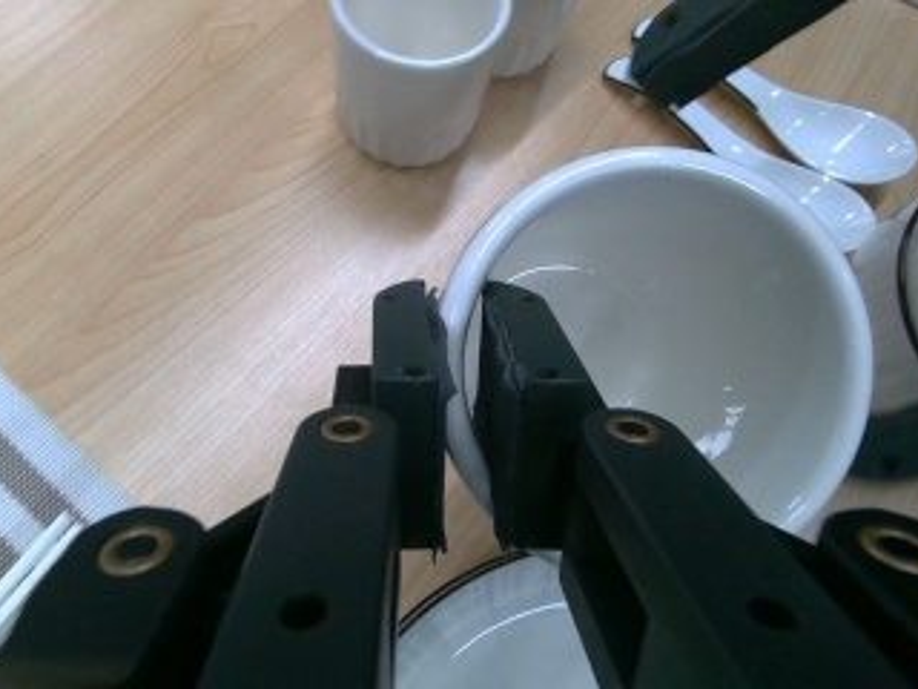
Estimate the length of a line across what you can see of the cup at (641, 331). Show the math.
Actual span ≈ 5.8 cm
Edges: (442, 313), (873, 352)
Span in pixels = √((873 - 442)² + (352 - 313)²) = 433 px
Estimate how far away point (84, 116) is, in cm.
25.9
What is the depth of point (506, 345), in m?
0.088
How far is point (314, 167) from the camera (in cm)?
26.3
